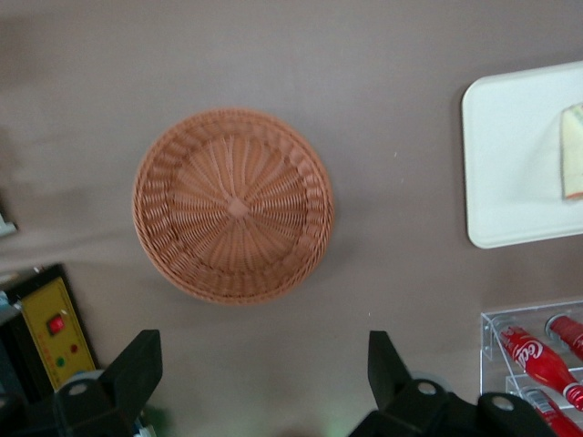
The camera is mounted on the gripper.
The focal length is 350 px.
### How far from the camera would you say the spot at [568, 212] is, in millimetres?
574 mm

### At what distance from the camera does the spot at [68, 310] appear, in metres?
0.573 m

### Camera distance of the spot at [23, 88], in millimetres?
523 mm

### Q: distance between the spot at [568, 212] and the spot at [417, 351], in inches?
13.5 in

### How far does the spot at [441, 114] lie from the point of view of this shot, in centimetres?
53.8 cm

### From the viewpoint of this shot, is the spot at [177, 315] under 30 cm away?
No

